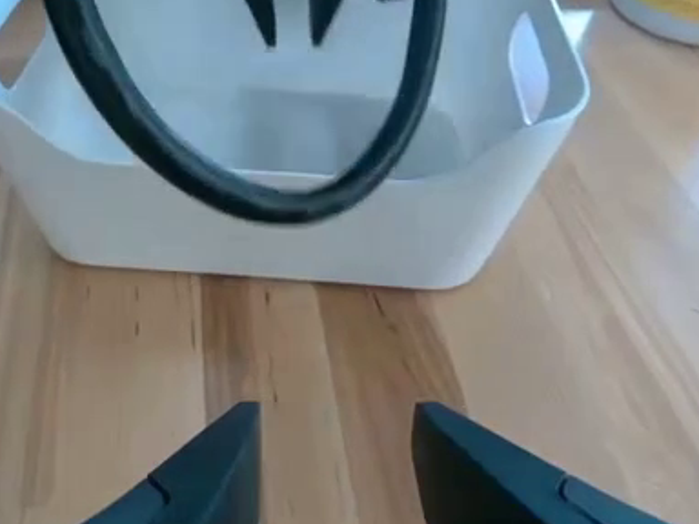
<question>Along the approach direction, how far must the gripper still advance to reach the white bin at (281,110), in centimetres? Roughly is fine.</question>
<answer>22 centimetres.</answer>
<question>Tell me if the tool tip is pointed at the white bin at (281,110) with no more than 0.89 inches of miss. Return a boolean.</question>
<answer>False</answer>
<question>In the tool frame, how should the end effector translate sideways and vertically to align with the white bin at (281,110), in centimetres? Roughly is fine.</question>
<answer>Left: 2 centimetres and up: 5 centimetres.</answer>
